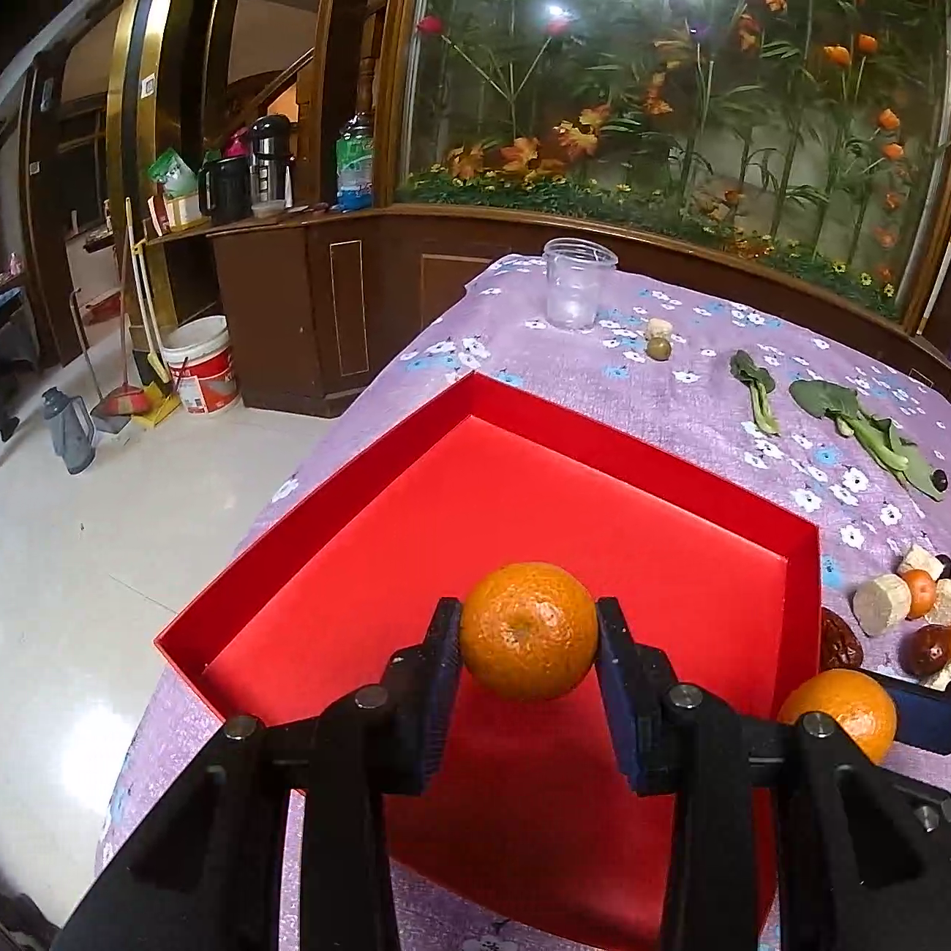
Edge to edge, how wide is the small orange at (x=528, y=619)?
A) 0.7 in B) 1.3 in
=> B) 1.3 in
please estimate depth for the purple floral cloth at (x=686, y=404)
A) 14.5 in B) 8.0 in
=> A) 14.5 in
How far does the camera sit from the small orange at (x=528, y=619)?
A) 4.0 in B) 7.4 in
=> A) 4.0 in
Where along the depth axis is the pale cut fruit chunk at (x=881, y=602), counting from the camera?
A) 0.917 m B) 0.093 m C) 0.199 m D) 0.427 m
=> C) 0.199 m
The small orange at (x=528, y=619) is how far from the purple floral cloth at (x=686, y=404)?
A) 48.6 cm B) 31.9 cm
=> B) 31.9 cm
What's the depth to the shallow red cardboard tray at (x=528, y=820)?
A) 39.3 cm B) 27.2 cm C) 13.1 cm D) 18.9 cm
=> C) 13.1 cm
